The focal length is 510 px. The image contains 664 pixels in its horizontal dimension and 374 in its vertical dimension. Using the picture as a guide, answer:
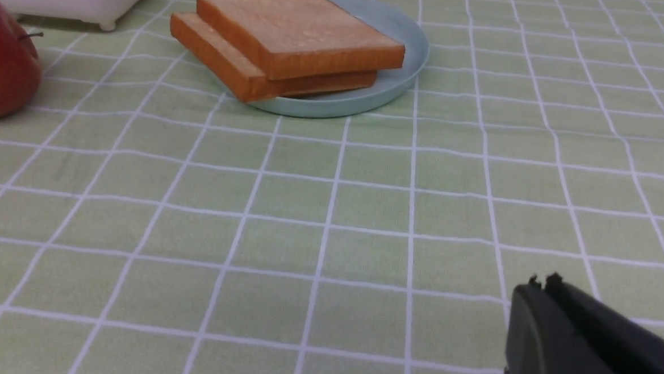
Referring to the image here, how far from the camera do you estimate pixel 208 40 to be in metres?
0.371

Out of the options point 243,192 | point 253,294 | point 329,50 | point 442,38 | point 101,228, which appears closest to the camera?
point 253,294

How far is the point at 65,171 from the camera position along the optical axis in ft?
1.062

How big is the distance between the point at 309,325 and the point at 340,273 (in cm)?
3.5

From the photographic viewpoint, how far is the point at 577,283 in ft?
0.880

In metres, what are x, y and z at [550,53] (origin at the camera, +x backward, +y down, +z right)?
(-0.459, -0.119, 0.194)

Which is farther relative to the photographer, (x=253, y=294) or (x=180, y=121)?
(x=180, y=121)

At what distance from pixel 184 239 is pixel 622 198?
0.264 metres

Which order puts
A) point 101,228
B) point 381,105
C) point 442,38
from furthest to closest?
point 442,38
point 381,105
point 101,228

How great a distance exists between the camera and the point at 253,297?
257 mm

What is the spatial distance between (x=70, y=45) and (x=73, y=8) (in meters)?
0.032

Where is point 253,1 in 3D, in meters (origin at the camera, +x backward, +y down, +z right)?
(-0.407, -0.144, -0.061)

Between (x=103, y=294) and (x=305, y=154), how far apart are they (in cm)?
14.9

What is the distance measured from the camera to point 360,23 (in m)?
0.415

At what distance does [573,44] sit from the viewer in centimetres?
47.4

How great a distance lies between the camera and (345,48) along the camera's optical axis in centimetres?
36.2

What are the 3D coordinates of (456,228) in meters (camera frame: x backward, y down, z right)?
(-0.296, 0.024, 0.072)

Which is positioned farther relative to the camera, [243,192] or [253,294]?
[243,192]

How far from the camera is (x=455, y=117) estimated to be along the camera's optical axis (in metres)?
0.380

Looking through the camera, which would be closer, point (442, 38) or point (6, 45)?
point (6, 45)

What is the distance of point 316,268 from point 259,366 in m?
0.061

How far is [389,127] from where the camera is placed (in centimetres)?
36.7

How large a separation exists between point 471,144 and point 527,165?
0.040m
